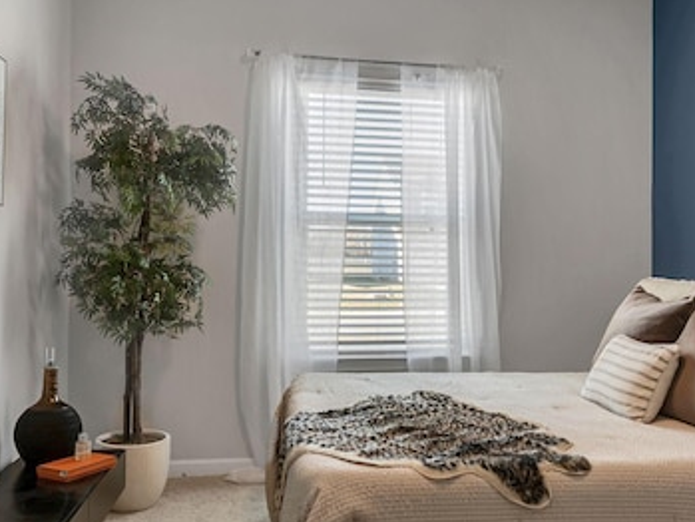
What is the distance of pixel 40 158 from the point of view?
3.81 m

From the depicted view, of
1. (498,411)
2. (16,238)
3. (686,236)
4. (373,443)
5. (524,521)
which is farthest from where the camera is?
(686,236)

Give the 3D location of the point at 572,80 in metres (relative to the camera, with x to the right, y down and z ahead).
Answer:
(1.31, -1.05, 4.64)

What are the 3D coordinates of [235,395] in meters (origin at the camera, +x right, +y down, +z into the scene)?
(-0.58, 0.72, 4.42)

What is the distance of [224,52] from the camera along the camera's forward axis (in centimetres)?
445

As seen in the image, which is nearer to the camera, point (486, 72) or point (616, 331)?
point (616, 331)

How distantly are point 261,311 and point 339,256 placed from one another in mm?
504

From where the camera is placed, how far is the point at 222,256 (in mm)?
4422

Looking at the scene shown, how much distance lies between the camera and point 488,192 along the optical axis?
4.46 meters

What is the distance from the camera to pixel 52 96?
4.04m

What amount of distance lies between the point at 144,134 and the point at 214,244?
0.81 m

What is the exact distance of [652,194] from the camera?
4.67 m

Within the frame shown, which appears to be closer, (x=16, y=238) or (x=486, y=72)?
(x=16, y=238)

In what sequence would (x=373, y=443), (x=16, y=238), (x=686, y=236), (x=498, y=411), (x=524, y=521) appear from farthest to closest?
1. (x=686, y=236)
2. (x=16, y=238)
3. (x=498, y=411)
4. (x=373, y=443)
5. (x=524, y=521)

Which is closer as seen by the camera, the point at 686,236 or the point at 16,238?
the point at 16,238

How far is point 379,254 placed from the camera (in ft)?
14.7

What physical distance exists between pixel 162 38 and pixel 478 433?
9.70ft

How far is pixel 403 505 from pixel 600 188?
321 cm

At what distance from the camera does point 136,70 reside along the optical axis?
4421 millimetres

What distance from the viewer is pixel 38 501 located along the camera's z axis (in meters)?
2.63

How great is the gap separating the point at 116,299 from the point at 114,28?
1570 mm

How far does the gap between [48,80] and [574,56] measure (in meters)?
2.78

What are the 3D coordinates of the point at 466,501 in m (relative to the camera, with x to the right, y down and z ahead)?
(0.29, 0.58, 1.94)
